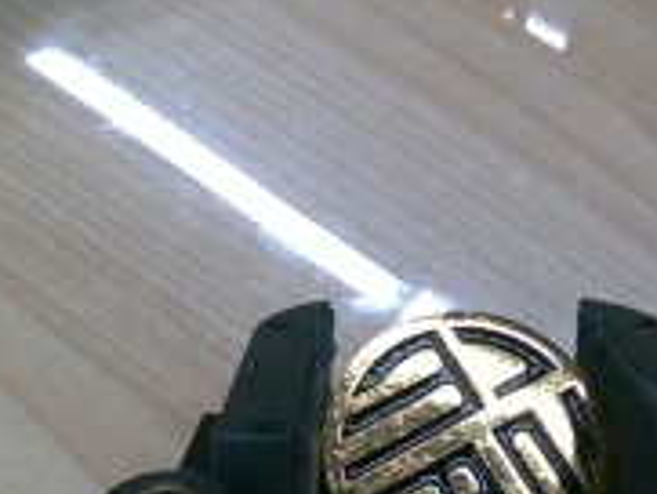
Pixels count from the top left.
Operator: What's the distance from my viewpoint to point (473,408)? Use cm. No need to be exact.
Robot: About 9cm.
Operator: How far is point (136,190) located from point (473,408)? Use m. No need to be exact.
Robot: Approximately 0.08m.
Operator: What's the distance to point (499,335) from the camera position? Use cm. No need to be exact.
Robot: That's 9cm.
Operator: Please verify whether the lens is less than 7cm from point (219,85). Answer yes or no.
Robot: no
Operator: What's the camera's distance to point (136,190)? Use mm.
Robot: Depth: 145mm.
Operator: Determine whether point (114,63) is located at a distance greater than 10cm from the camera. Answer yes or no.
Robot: yes
